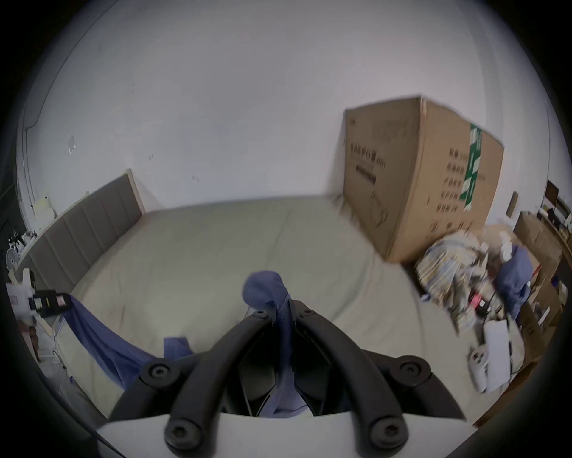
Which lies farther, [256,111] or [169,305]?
[256,111]

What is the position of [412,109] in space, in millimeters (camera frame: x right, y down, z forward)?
(312, -295, 269)

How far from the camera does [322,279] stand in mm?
472

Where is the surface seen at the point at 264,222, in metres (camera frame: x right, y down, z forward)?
(-0.098, -0.033, 0.771)

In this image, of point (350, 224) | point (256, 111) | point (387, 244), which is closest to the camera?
point (387, 244)

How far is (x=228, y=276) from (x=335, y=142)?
0.858 meters

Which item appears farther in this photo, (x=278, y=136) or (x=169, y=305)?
(x=278, y=136)

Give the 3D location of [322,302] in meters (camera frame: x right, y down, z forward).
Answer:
(0.095, 0.189, 0.409)

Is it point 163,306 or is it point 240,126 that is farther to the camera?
point 240,126

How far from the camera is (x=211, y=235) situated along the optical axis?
0.708 meters

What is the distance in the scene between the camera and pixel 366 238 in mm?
621

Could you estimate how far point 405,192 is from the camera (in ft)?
1.260

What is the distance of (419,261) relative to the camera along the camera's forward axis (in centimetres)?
43.2

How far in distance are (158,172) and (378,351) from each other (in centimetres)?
145.1

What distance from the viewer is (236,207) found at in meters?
0.936

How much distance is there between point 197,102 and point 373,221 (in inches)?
43.44

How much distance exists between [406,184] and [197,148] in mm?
1060

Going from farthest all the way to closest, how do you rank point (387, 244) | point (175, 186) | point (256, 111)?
point (175, 186), point (256, 111), point (387, 244)

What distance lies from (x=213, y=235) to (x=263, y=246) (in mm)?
254

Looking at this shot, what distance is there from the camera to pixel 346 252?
562 millimetres

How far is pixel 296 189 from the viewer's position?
100.8cm

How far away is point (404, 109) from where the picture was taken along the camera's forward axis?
0.981 feet

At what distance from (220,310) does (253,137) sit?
0.855 m
